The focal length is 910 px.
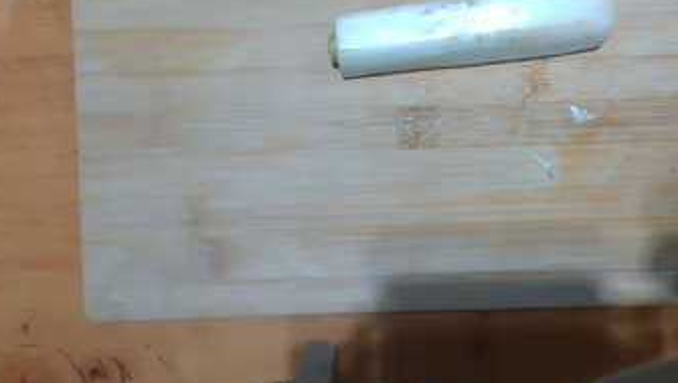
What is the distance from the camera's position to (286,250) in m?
0.415

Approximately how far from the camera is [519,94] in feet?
1.323

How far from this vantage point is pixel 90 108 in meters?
0.413

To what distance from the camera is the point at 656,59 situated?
40.0cm

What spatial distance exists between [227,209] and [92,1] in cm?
11.1

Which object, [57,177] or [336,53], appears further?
[57,177]

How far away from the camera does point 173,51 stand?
40.9cm

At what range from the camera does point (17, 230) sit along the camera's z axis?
43.5 cm

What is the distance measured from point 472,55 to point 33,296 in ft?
0.759

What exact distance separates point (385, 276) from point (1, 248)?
7.08 inches

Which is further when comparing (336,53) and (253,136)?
(253,136)

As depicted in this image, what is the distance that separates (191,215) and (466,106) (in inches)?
5.23

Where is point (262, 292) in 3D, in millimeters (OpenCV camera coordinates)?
(-34, 45, 417)

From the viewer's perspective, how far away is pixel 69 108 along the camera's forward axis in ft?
1.409

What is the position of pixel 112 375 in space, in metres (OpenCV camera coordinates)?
(-0.105, 0.085, 0.436)

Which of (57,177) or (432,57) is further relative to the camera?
(57,177)

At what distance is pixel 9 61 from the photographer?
0.430m

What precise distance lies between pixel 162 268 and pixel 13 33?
5.13 inches

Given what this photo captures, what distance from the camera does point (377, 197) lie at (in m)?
0.410

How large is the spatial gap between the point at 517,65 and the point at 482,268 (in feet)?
0.302

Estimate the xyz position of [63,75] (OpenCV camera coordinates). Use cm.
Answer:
(-12.8, -5.4, 42.9)
